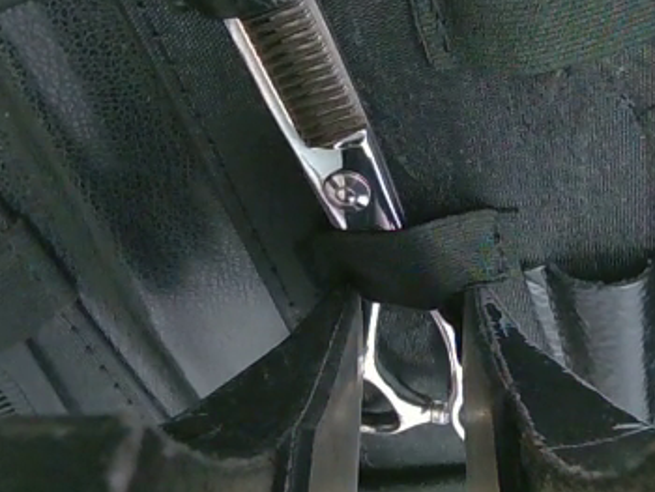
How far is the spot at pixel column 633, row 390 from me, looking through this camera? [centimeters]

15.3 centimeters.

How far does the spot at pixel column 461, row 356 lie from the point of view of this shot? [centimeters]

Maybe 15.1 centimeters.

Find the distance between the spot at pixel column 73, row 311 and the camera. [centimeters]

The spot at pixel column 73, row 311 sits about 13.5 centimeters away.

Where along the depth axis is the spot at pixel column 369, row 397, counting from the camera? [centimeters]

Looks like 16.1 centimeters.

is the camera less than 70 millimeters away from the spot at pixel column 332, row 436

No

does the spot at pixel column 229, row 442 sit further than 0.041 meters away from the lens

Yes

